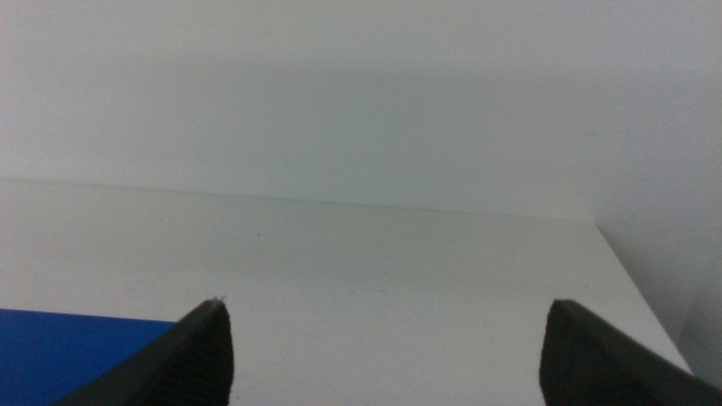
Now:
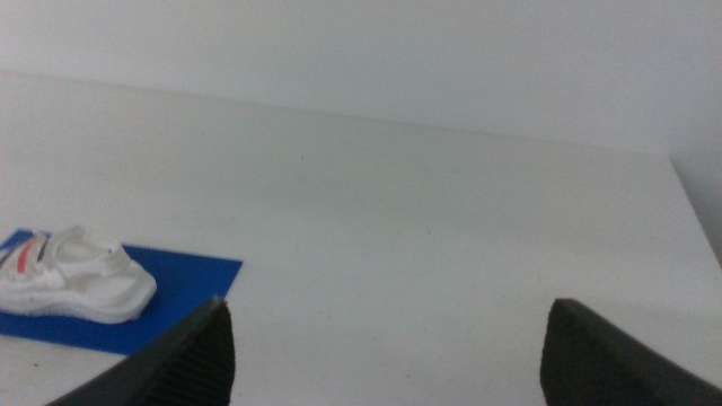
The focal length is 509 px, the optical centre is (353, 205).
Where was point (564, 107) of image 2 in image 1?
[497, 182]
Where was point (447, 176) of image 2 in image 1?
[396, 244]
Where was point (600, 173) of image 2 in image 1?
[535, 237]
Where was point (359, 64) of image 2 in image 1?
[310, 151]
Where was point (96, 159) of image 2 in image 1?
[54, 244]
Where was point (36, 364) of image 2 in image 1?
out of view
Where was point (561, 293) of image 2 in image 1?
[506, 336]
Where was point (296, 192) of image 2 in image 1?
[252, 263]
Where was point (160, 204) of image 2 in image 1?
[117, 279]
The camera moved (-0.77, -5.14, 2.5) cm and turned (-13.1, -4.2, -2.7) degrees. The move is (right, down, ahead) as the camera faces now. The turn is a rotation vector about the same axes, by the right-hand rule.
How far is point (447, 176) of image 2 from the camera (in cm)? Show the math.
In image 1: (396, 244)
Lens distortion: small
Without the rotation = (396, 244) rotated by (13.1, 4.2, 2.7) degrees = (435, 130)
Disparity in y = 130 - 176 = -46 px
Pixels from centre = 130 - 205 = -75 px
Depth = (focal length * move down - pixels from centre * move ahead) / disparity = (509 * (-5.14) - (-75) * 2.5) / (-46) = (-2616.26 - (-187.5)) / (-46) = -2428.76 / (-46) = 52.8 cm
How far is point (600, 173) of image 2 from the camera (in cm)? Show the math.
In image 1: (535, 237)
Lens distortion: small
Without the rotation = (535, 237) rotated by (13.1, 4.2, 2.7) degrees = (582, 129)
Disparity in y = 129 - 173 = -44 px
Pixels from centre = 129 - 205 = -76 px
Depth = (focal length * move down - pixels from centre * move ahead) / disparity = (509 * (-5.14) - (-76) * 2.5) / (-44) = (-2616.26 - (-190)) / (-44) = -2426.26 / (-44) = 55.1 cm
